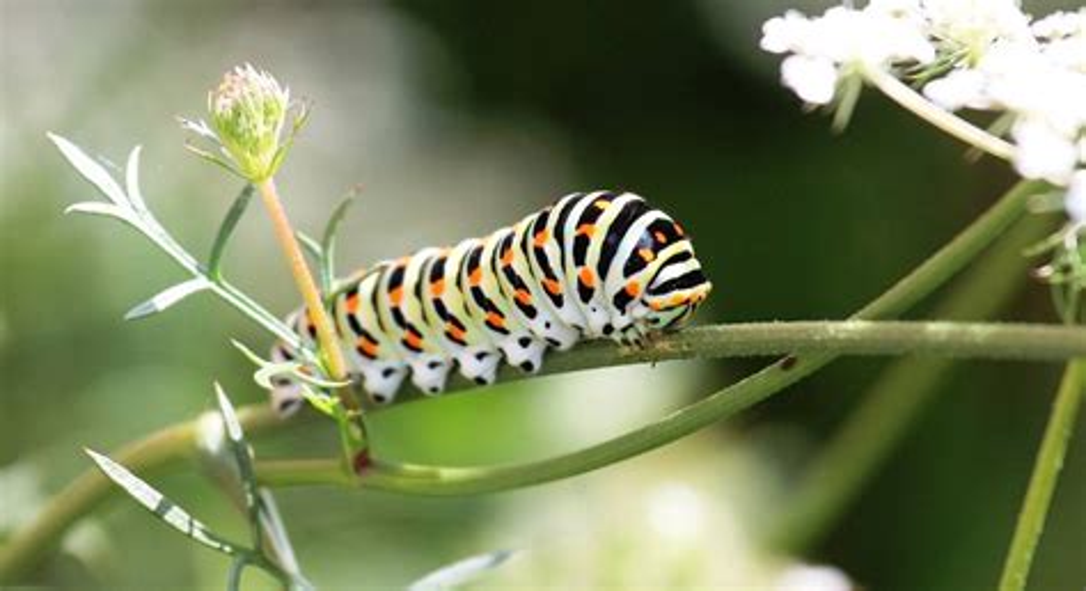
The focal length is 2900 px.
In this image, the depth of the branching stem seen at (308, 289) is roughly 257 millimeters.
The camera sees the umbel flower head seen at (248, 122) at a depth of 253 millimeters.
From where the picture was taken, the point at (166, 452) is about 280 millimeters away.
Measured in 3D, the distance from the point at (1013, 67) to the umbel flower head seen at (248, 122) is 66 millimeters.
Looking through the camera, the point at (892, 5) is about 252 millimeters away.
